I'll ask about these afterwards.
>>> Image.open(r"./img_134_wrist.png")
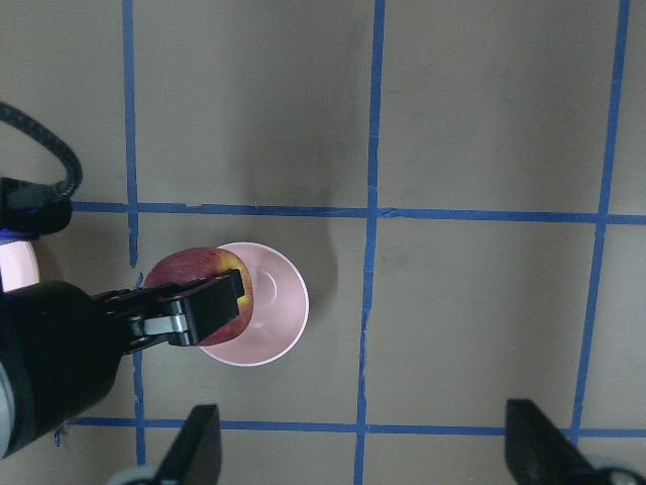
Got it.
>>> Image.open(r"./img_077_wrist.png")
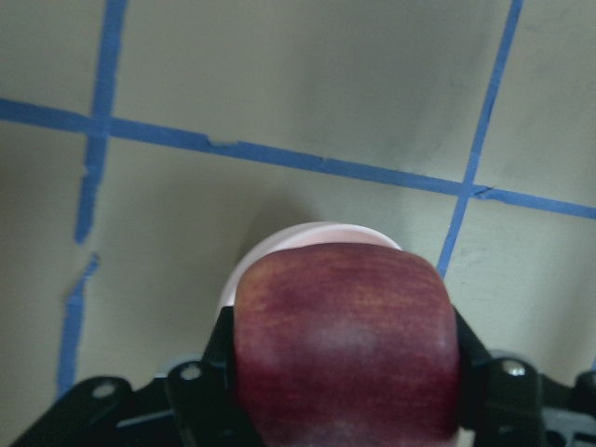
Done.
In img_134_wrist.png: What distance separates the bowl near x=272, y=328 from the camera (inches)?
19.6 in
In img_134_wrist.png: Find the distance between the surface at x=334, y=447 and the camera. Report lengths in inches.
20.5 in
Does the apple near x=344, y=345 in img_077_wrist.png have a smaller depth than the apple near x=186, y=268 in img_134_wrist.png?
Yes
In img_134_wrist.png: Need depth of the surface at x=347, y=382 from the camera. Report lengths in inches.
20.0 in
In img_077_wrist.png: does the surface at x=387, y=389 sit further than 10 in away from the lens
No
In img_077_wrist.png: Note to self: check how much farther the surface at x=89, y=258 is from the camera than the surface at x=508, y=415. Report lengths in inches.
5.9 in
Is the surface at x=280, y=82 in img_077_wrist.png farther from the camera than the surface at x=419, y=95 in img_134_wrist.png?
No
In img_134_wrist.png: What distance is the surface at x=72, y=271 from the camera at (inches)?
19.3 in
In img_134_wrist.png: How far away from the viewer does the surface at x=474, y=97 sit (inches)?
18.1 in
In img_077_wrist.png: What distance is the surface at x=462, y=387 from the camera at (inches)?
4.8 in
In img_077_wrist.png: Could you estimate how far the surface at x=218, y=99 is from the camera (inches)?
9.3 in
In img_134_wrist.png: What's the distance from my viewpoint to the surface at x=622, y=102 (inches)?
18.1 in
